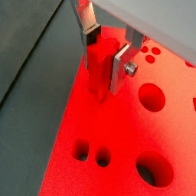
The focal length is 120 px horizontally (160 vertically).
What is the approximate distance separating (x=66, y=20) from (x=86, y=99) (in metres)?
0.264

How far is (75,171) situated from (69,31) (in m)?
0.280

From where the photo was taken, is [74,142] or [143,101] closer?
[74,142]

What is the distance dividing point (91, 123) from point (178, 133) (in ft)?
0.337

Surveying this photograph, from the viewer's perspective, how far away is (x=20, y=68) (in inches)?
10.52

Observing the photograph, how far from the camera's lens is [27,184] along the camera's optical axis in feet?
0.546

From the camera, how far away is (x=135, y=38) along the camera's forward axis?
0.103m

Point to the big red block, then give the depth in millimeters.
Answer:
(84, 130), 146 millimeters

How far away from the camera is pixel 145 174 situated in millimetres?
165

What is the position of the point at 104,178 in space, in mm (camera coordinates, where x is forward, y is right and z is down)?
(123, 9, 61)

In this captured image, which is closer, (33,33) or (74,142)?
(74,142)

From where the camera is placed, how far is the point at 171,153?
0.130 m

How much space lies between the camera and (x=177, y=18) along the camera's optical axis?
0.062 meters

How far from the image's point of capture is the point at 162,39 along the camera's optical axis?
6.8 centimetres

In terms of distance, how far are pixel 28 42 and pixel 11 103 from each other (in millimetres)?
123

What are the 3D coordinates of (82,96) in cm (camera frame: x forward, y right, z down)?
(16.7, -1.8, -0.3)

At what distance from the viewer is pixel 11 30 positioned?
0.841 ft

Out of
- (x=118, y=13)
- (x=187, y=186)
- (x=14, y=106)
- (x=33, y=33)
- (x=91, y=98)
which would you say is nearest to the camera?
(x=118, y=13)
